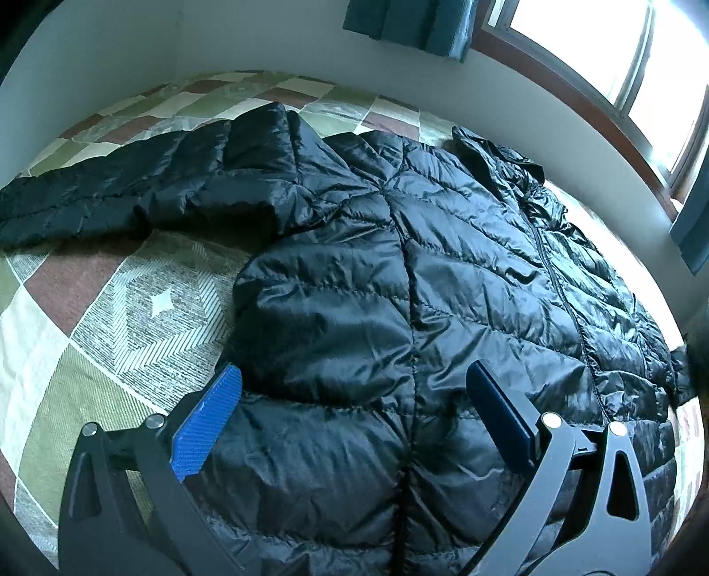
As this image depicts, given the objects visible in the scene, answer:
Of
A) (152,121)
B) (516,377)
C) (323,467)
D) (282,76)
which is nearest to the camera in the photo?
(323,467)

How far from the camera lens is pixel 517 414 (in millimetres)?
70

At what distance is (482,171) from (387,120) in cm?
20.8

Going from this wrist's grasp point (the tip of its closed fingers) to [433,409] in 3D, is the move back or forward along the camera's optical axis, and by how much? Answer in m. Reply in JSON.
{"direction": "back", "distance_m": 0.023}

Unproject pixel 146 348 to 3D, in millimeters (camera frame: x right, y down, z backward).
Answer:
(-111, 32, -115)

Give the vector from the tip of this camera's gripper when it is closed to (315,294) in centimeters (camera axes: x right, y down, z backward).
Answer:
(-1.8, -3.2, -0.4)

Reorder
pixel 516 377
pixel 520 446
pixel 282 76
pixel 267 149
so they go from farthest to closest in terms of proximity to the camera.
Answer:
pixel 282 76 → pixel 267 149 → pixel 516 377 → pixel 520 446

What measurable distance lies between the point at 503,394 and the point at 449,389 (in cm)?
3.7

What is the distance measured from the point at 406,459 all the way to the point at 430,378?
1.52 inches

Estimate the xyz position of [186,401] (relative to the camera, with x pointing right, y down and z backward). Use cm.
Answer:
(-5.5, 3.7, -7.4)

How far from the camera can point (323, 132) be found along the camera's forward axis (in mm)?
329

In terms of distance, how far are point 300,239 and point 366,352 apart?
75 mm

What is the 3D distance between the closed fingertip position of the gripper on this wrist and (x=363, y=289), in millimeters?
37

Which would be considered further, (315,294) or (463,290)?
(463,290)

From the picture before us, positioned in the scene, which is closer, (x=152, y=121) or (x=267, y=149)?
(x=267, y=149)

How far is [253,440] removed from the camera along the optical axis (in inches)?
3.49

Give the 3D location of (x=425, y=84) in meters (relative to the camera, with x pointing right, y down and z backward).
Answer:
(0.176, -0.496, -0.517)

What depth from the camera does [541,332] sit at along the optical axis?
0.165 meters

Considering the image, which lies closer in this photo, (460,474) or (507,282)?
(460,474)

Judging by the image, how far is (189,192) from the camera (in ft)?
0.468

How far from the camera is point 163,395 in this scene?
0.103m

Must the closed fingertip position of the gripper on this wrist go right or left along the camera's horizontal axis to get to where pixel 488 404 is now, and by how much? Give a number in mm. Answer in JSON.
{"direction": "right", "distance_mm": 51}

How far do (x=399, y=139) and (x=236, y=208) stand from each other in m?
0.234

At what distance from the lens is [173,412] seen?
67 millimetres

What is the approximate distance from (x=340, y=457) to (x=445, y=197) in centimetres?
23.6

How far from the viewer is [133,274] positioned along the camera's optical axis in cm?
13.7

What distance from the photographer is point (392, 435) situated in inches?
3.86
